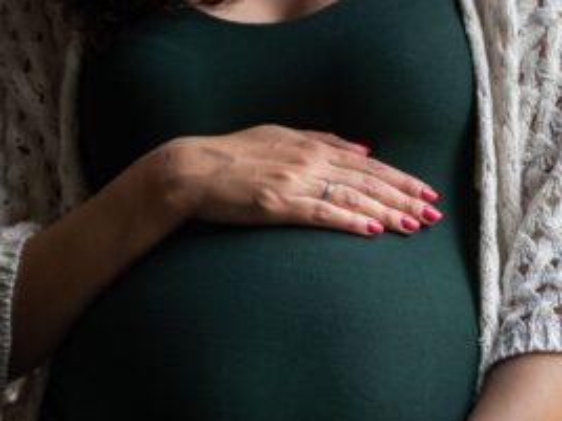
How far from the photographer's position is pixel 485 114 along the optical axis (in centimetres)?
117

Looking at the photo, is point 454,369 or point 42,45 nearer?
point 454,369

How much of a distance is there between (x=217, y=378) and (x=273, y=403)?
0.16ft

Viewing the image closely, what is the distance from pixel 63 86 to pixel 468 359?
44 centimetres

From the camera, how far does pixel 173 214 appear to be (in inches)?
44.7

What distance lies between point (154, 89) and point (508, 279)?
34 cm

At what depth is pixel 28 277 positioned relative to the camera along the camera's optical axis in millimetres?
1212

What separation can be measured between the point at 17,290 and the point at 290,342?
10.4 inches

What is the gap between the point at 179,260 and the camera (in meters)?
1.15

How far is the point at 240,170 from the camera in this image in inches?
44.4

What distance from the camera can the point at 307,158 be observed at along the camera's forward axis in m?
1.13

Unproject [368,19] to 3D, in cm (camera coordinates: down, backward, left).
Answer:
(-16, -117, -7)

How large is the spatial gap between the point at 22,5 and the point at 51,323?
0.32 m

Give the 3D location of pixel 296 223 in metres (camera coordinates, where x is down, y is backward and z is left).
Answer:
(0.01, -1.13, -0.01)

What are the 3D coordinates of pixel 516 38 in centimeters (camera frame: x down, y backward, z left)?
(-14, -117, -20)

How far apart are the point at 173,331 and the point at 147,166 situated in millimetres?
137

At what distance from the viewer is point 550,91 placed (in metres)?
1.16

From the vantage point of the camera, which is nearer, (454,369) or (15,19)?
(454,369)

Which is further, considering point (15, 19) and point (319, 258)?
point (15, 19)

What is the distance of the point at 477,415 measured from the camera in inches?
42.1

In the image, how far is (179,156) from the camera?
1.15m
